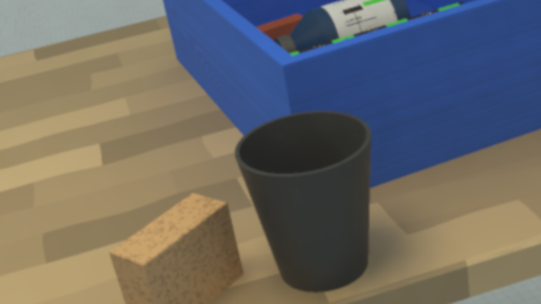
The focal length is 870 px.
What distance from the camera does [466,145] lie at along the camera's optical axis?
27.50 inches

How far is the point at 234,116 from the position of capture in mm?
815

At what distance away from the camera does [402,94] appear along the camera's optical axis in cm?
65.9

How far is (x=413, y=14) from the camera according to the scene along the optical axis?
1001mm

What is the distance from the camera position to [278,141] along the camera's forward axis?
0.596 meters

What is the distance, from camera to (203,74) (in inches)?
35.17

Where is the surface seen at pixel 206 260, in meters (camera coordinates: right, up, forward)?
(-0.042, -0.072, 0.573)

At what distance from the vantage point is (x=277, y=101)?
657 mm

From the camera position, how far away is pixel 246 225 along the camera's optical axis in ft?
2.181

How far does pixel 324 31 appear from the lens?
856 millimetres

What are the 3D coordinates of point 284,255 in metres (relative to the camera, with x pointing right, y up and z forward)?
(0.009, -0.068, 0.566)
